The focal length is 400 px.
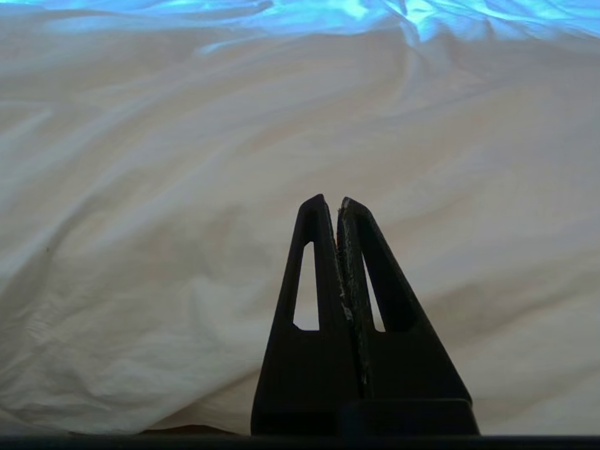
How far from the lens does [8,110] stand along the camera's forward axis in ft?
1.159

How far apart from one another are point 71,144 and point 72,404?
0.212 meters

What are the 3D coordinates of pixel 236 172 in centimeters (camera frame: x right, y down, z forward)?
(-4.8, -4.0, 31.0)

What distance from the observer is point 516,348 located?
0.248m

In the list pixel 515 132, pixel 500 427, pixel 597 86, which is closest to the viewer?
pixel 500 427

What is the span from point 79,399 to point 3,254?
12.7cm

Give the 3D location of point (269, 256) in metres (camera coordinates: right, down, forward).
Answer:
(-0.021, 0.022, 0.278)

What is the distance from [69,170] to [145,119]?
0.257ft

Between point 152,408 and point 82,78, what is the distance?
12.37 inches

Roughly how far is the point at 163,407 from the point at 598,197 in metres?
0.360

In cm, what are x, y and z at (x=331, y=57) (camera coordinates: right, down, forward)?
(3.4, -18.1, 43.7)

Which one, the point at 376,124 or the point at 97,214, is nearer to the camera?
the point at 97,214

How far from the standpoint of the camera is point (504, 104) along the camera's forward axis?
36.0 centimetres

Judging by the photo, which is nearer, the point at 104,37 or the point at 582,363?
the point at 582,363

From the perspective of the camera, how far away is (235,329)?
26.7 centimetres

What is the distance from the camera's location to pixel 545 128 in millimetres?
344

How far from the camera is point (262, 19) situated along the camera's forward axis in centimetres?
60.4

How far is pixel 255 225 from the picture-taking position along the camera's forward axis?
11.33 inches

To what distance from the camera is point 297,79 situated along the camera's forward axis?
0.402 meters

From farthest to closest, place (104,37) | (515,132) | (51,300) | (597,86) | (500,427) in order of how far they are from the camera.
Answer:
1. (104,37)
2. (597,86)
3. (515,132)
4. (51,300)
5. (500,427)

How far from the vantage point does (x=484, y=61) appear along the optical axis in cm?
43.1

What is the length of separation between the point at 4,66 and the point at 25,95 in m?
0.047

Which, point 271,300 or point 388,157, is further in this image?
point 388,157
